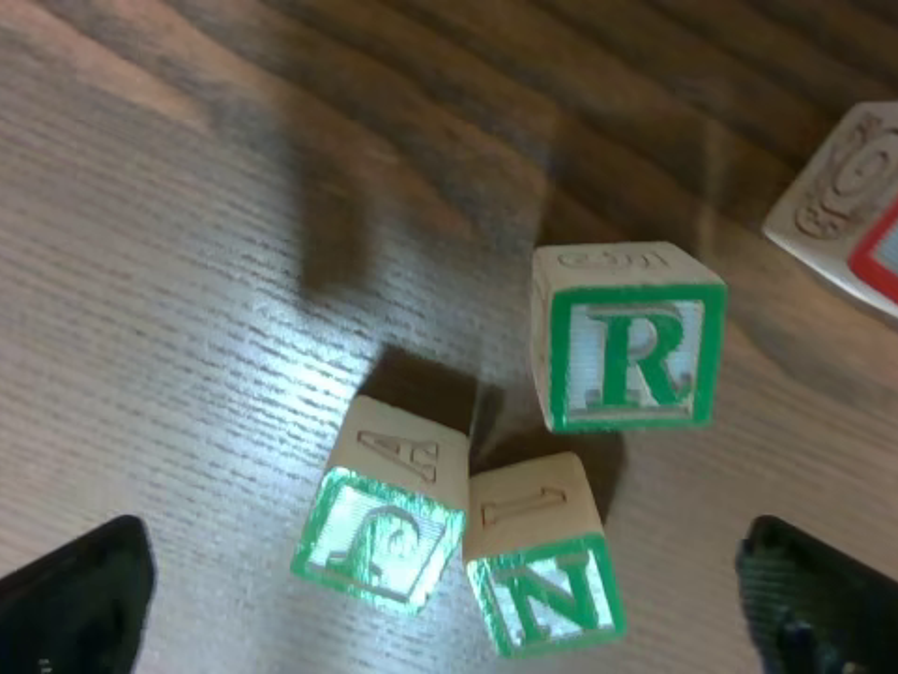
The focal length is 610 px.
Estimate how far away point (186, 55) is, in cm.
12.1
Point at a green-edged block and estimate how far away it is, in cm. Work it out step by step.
Position in the image: (380, 542)
Edge pixels: (310, 518), (443, 566)
Size in pixels = sqrt((443 - 310)^2 + (566 - 518)^2) = 141 px
Actual size ≈ 2.9 cm
Distance = focal length * actual size / size in pixels = 610 * 2.9 / 141 = 12.5 cm
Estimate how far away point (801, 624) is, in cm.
7.7
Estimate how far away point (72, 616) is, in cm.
7.8
